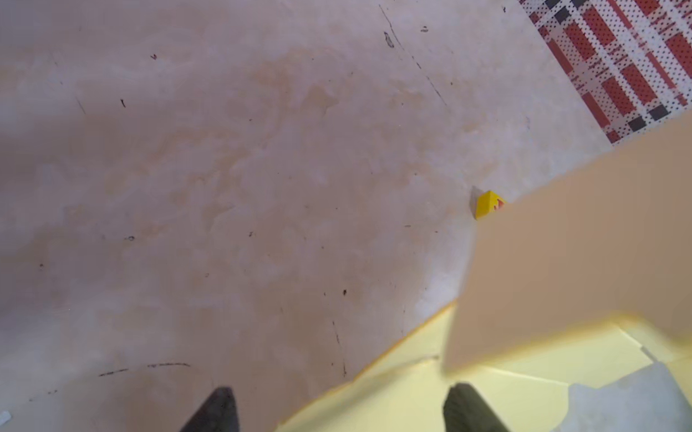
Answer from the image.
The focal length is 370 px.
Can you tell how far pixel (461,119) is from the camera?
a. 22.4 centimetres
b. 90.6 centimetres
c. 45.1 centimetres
c.
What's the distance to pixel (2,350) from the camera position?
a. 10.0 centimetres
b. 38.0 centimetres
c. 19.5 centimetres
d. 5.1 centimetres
c.
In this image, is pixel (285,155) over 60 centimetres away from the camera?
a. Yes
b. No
b.
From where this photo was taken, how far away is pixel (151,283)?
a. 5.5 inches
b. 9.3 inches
b.
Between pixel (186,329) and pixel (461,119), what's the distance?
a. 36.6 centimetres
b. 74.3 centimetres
a.
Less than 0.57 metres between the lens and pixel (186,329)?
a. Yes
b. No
a.
